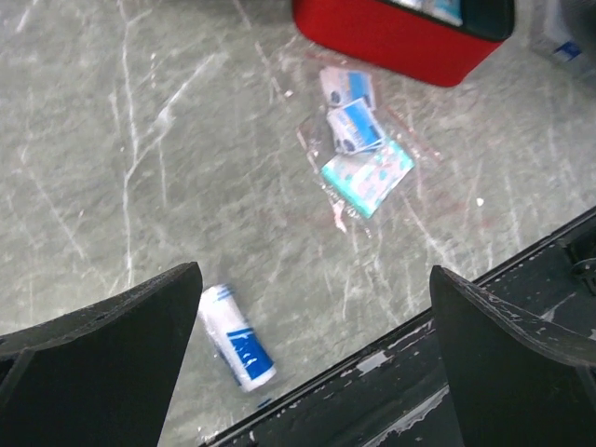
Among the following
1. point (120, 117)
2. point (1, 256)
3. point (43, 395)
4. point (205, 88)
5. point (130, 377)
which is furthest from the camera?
point (205, 88)

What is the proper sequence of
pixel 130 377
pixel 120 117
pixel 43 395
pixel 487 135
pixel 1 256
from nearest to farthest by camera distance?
pixel 43 395, pixel 130 377, pixel 1 256, pixel 120 117, pixel 487 135

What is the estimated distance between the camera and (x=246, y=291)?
1.144 ft

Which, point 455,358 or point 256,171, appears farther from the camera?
point 256,171

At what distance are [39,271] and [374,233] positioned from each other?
0.282 m

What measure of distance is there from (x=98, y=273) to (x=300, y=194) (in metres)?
0.181

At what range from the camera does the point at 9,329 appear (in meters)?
0.297

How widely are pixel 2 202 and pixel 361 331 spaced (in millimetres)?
306

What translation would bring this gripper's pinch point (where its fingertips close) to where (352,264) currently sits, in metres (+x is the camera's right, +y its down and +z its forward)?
(0.046, 0.021, 0.233)

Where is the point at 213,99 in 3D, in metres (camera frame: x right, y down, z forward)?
(-0.078, -0.116, 0.383)

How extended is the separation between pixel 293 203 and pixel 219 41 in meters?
0.176

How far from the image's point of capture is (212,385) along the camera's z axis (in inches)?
12.75

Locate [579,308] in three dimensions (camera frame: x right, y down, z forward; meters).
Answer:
(0.331, 0.100, 0.444)

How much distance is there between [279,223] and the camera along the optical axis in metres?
0.371

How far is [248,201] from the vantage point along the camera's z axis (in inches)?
14.50

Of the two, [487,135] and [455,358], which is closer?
[455,358]

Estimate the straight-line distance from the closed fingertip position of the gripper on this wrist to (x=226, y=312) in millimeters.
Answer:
180

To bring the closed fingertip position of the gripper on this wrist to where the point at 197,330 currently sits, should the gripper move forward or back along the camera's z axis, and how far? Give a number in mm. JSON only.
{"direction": "forward", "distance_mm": 181}

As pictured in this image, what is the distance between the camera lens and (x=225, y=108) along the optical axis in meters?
0.384

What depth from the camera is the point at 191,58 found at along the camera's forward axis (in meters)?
0.387

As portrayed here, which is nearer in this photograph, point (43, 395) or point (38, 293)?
point (43, 395)

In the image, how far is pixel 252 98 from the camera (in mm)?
394

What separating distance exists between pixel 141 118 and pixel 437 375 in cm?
36.0

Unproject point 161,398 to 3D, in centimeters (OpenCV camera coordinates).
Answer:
(-3.9, 5.1, 11.9)

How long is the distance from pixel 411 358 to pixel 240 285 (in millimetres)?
175

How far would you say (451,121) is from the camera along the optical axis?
1.512 ft

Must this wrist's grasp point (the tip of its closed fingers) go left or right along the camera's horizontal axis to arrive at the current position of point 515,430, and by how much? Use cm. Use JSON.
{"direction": "right", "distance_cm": 3.8}
